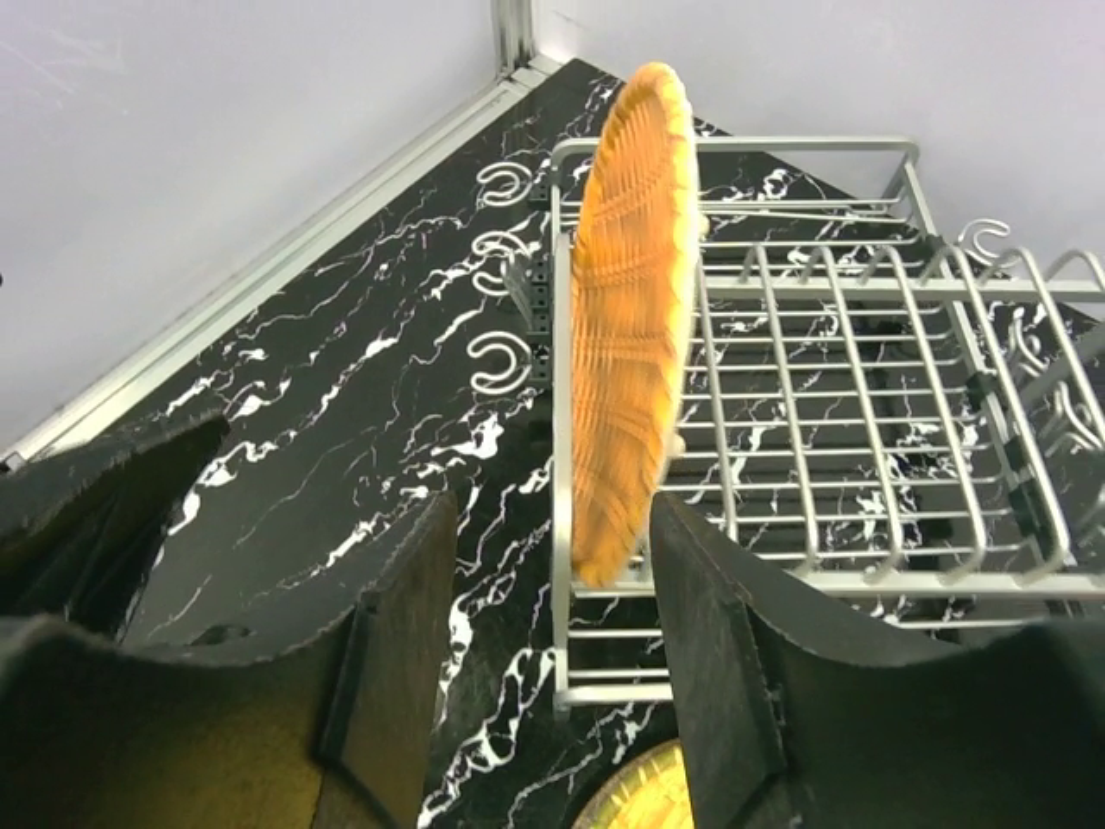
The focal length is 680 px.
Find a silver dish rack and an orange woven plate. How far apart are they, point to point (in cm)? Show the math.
Silver dish rack: pixel (919, 418), depth ≈ 51.6 cm
Orange woven plate: pixel (634, 254), depth ≈ 24.2 cm
Gap across the image ≈ 25.6 cm
Depth gap = 51.6 - 24.2 = 27.4 cm
Total distance = sqrt(gap across the image^2 + depth gap^2) = sqrt(25.6^2 + 27.4^2) = 37.5 cm
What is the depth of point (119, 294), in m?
0.570
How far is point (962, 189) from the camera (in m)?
0.563
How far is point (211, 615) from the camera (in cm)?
45.4
